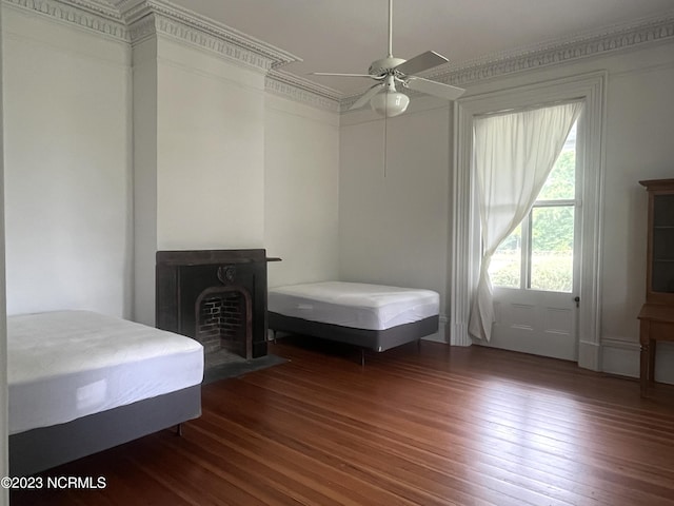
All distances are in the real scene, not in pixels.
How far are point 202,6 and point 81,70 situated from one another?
3.78 feet

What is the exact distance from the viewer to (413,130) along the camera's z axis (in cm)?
554

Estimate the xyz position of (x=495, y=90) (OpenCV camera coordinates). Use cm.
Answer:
(170, -175, 488)

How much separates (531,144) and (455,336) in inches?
88.5

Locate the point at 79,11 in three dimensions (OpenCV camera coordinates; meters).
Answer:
(-2.11, -1.98, 3.72)

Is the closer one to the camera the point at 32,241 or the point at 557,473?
the point at 557,473

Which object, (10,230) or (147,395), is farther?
(10,230)

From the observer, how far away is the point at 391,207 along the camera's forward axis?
5.78m

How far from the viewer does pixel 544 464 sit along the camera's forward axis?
2.58 meters

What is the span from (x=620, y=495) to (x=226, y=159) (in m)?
3.94

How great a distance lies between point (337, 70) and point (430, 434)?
3.97 meters

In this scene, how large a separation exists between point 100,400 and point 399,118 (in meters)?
4.56

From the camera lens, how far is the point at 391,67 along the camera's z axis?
279 centimetres

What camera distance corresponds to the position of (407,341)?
15.3 ft

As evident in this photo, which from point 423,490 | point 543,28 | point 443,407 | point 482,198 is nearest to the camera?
point 423,490

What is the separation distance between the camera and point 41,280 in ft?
12.0

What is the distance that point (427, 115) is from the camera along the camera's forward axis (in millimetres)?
5414

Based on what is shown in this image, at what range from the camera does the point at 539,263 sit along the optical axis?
4.75 m

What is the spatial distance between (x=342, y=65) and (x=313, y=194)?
165 cm

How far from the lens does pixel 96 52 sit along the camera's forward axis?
3.89 metres

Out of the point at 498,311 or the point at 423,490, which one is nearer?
the point at 423,490

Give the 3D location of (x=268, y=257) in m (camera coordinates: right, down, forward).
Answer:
(-0.79, 0.05, 5.17)

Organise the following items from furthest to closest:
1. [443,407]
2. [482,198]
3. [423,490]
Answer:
[482,198] > [443,407] > [423,490]
